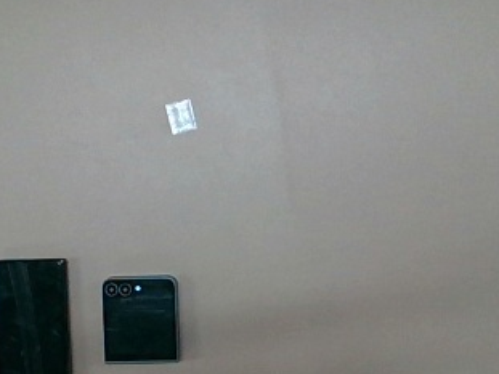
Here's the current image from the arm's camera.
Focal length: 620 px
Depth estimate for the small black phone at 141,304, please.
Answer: 603 millimetres
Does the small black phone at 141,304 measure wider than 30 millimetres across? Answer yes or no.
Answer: yes
